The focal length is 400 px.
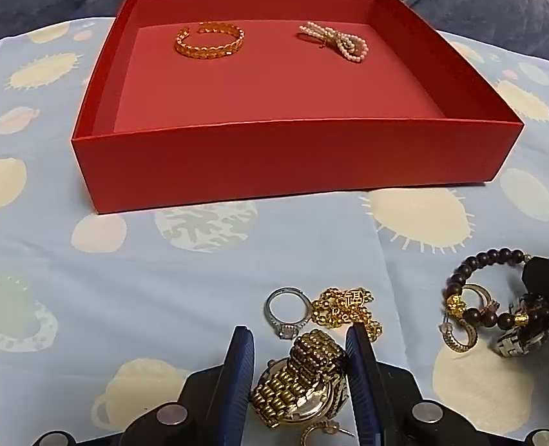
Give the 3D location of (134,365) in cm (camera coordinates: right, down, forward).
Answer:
(-5.6, 5.6, 14.6)

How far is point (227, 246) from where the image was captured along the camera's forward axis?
0.19 m

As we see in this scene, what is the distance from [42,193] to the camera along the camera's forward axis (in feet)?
0.65

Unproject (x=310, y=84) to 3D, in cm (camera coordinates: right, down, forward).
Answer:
(2.6, -10.4, 28.5)

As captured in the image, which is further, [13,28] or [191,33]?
[13,28]

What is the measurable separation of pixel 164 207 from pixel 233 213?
3.6cm

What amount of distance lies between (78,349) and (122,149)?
0.09 metres

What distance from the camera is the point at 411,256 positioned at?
192 millimetres

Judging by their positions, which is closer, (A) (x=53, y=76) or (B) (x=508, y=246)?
(B) (x=508, y=246)

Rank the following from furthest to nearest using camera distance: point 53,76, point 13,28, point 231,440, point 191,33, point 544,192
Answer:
point 13,28 > point 191,33 > point 53,76 > point 544,192 > point 231,440

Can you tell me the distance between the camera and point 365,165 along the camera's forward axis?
20.2cm

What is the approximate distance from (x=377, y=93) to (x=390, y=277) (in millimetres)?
162

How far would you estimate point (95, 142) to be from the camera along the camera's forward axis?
0.521 ft

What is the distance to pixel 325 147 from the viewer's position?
0.19m

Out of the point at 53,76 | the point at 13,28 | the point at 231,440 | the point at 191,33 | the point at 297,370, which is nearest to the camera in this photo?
the point at 231,440

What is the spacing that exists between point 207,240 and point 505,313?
0.14m

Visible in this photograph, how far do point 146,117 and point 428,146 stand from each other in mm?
173

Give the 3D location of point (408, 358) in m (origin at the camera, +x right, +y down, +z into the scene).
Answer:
(0.057, 0.058, 0.157)

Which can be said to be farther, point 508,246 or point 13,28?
point 13,28

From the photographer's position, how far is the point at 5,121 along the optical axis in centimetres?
23.7

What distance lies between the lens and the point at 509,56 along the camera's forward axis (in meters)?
0.40

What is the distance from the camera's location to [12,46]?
0.31 m

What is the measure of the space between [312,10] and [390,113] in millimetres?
162
